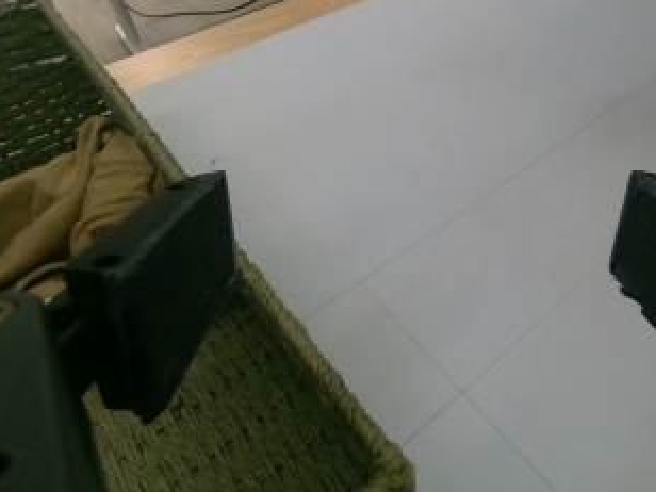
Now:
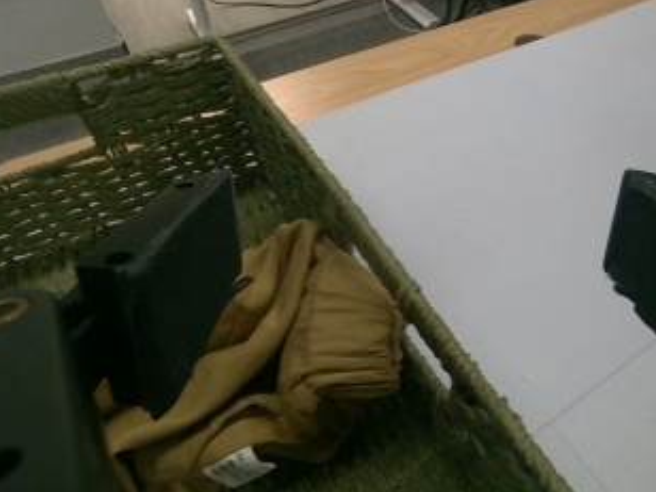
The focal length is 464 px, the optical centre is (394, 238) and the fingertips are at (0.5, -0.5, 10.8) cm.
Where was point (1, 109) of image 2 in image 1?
out of view
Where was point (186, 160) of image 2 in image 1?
[34, 109]
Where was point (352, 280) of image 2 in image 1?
[127, 151]
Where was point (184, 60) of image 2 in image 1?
out of view
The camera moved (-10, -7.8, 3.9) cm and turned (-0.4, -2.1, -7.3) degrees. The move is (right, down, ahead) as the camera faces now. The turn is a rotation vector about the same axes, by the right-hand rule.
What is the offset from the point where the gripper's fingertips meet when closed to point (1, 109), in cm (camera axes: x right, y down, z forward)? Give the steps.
In image 1: out of view, so can't triangulate
Estimated depth ≈ 23.0 cm
Right of the camera ≈ -19.7 cm
Down from the camera ≈ -6.5 cm
Offset = (right, down, depth) - fingertips = (-19.7, -6.5, 23.0) - (0.5, -0.5, 10.8) = (-20.2, -6.0, 12.2) cm
Would the fingertips close on that exact spot? no
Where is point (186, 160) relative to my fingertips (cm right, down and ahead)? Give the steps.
In image 1: (34, 109)
Lens distortion: small
With the camera's turn undone = (34, 109) rotated by (0.4, 2.1, 7.3) degrees = (78, 66)
Shift in x = 78 - 186 = -108 px
Pixels from centre = 78 - 394 = -316 px
Depth = (focal length · move right - pixels from centre · move ahead) / shift = (464 · (-10) - (-316) · 3.9) / (-108) = (-4640 - (-1232.4)) / (-108) = -3407.6 / (-108) = 31.6 cm
Right of the camera = (x - centre x) · depth / focal length = (186 - 394) · 31.6 / 464 = -14.2 cm
Down from the camera = (y - centre y) · depth / focal length = (160 - 238) · 31.6 / 464 = -5.3 cm
Offset = (right, down, depth) - fingertips = (-14.2, -5.3, 31.6) - (0.5, -0.5, 10.8) = (-14.7, -4.8, 20.8) cm
Would the fingertips close on that exact spot? no
